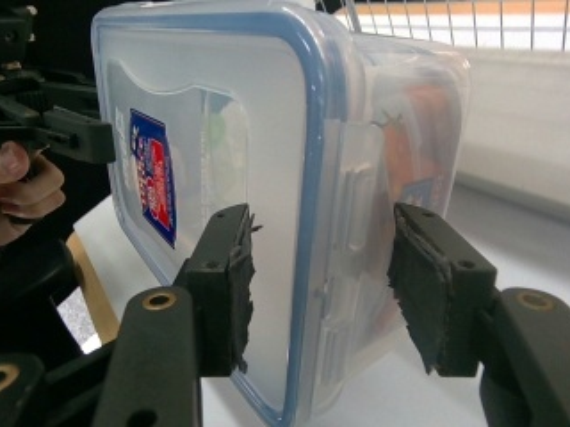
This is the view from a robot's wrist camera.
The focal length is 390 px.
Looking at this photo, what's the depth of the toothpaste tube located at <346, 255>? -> No toothpaste tube in view, so I can't say.
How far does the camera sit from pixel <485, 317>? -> 7.2 cm
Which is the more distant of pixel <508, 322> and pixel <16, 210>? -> pixel <16, 210>
